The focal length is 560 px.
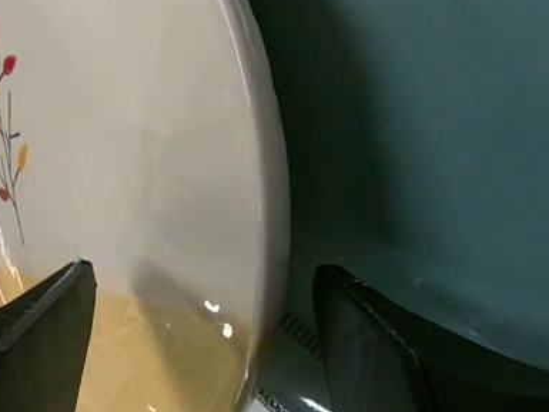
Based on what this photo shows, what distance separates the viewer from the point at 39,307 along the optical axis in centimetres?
10.4

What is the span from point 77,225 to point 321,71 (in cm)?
10.2

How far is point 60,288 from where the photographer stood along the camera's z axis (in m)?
0.117

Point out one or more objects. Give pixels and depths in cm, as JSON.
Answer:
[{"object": "cream plate", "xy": [123, 141], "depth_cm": 16.7}]

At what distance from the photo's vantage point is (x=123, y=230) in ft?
0.574

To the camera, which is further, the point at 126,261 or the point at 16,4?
the point at 16,4

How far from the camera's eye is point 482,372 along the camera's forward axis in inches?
3.08

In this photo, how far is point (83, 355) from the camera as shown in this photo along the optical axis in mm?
130

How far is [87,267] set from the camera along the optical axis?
0.447 feet

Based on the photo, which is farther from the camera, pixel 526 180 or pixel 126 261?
pixel 126 261

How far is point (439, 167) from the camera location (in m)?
0.144

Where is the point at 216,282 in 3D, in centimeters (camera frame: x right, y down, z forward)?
(-1.5, 1.9, 14.2)

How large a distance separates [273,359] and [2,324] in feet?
0.365

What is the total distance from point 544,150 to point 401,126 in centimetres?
3.3

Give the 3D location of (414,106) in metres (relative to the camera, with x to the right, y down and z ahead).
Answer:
(0.034, -0.025, 0.144)

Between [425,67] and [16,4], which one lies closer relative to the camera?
[425,67]

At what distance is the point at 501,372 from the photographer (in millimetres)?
78

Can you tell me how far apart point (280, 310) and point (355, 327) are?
0.067ft
